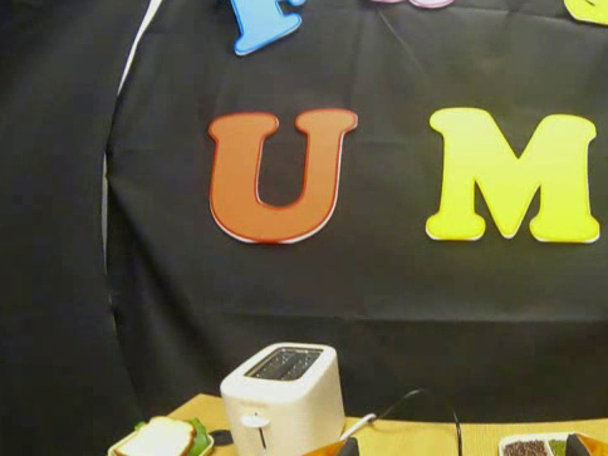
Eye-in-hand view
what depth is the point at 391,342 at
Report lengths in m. It's 0.683 m away.
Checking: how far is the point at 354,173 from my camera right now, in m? Somewhere near 0.720 m.
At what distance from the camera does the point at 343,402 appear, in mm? About 711 mm from the camera.
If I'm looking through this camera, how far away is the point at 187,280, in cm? Estimated at 81.7 cm.
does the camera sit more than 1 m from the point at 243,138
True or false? False.
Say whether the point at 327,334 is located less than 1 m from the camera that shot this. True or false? True.
